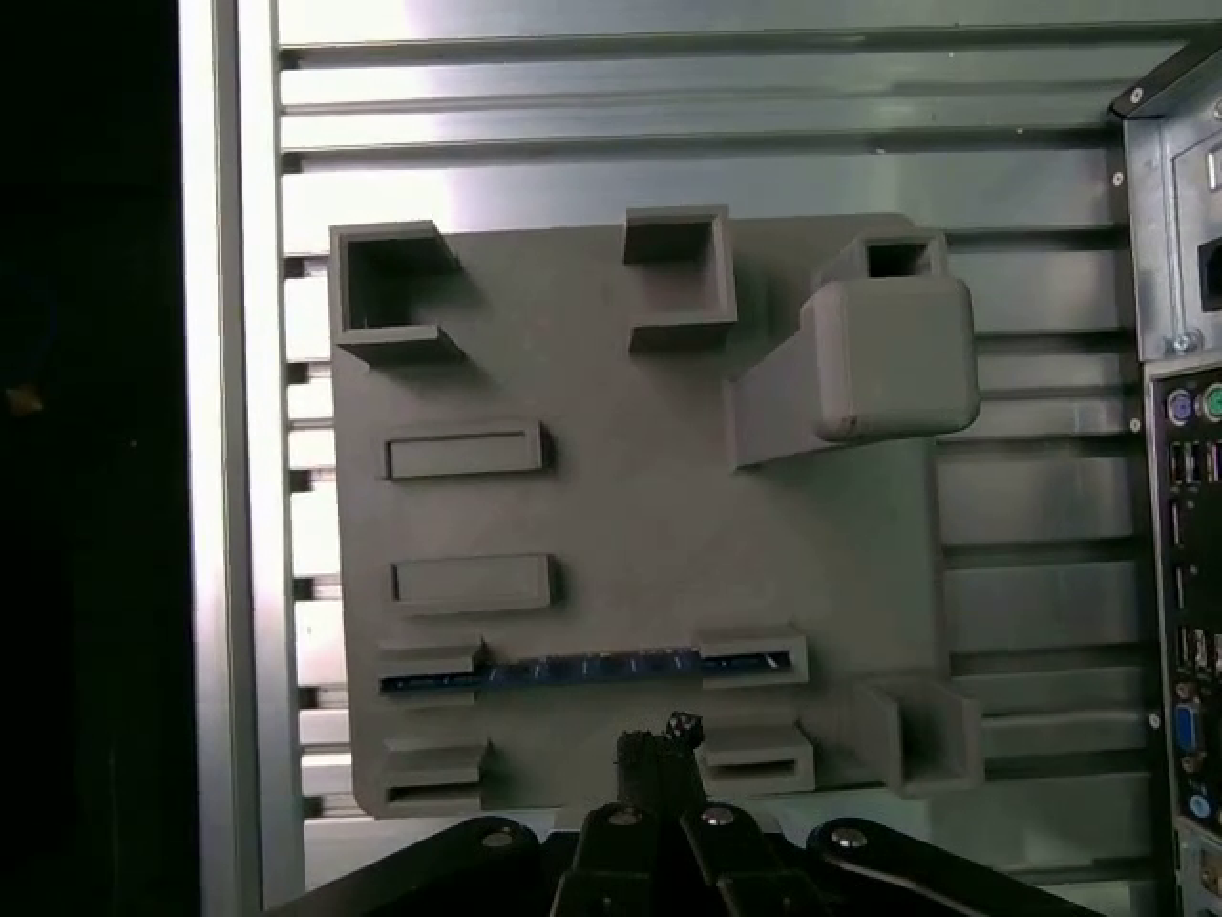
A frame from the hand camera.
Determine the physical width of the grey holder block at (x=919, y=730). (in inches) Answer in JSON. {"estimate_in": 1.6}
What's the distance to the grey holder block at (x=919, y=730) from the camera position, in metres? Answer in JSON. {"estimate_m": 0.256}
